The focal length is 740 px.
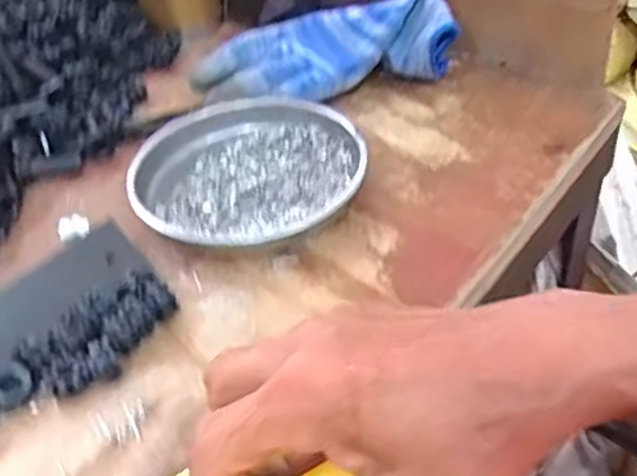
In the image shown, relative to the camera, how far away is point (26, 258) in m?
0.397

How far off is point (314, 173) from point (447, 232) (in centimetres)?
8.8

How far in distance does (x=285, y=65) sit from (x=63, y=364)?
0.243 metres

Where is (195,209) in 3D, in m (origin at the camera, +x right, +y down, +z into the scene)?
(-0.069, -0.016, 0.410)

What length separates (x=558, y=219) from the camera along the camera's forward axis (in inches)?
20.32

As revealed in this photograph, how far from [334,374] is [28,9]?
1.429ft

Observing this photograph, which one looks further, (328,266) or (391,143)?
(391,143)

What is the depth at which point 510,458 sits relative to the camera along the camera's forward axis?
8.03 inches

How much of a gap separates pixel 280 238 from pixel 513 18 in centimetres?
23.0

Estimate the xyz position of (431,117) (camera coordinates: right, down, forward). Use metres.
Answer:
(0.072, -0.076, 0.466)

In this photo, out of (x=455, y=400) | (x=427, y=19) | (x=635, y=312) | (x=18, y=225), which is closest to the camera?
(x=455, y=400)

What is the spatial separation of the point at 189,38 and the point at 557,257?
12.78 inches

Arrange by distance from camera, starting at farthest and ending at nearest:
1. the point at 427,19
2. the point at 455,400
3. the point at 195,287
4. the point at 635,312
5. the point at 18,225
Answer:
the point at 427,19, the point at 18,225, the point at 195,287, the point at 635,312, the point at 455,400

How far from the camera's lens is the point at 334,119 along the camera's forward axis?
0.440 meters

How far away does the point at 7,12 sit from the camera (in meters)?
0.541

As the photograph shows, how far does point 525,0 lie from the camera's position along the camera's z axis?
46.9 cm

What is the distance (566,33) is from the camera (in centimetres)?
46.5

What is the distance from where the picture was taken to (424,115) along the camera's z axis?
0.467 m

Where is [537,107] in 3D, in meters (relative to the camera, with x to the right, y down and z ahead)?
(0.139, -0.083, 0.464)

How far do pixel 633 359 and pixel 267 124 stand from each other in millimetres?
303

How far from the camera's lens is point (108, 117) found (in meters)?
0.479

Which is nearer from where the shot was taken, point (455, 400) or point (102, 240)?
point (455, 400)

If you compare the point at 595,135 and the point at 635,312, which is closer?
the point at 635,312
